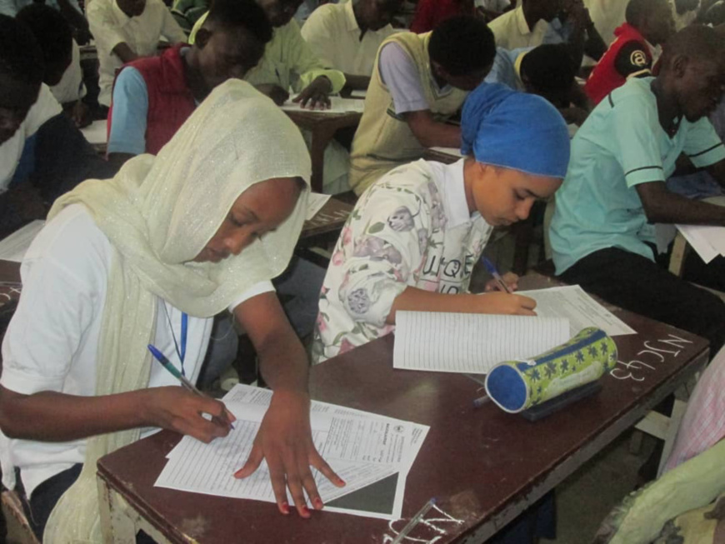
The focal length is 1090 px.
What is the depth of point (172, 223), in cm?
135.9
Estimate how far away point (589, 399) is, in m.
1.44
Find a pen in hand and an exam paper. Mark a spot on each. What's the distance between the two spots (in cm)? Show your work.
Pen in hand: pixel (185, 381), depth ≈ 135.3 cm
Exam paper: pixel (331, 437), depth ≈ 130.9 cm
Offset across the image ≈ 19.3 cm
Depth offset = 135.3 − 130.9 = 4.4 cm
Total distance = √(offset across the image² + depth offset²) = √(19.3² + 4.4²) = 19.8 cm
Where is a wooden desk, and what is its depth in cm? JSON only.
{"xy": [444, 463], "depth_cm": 128.2}
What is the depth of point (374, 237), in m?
1.59
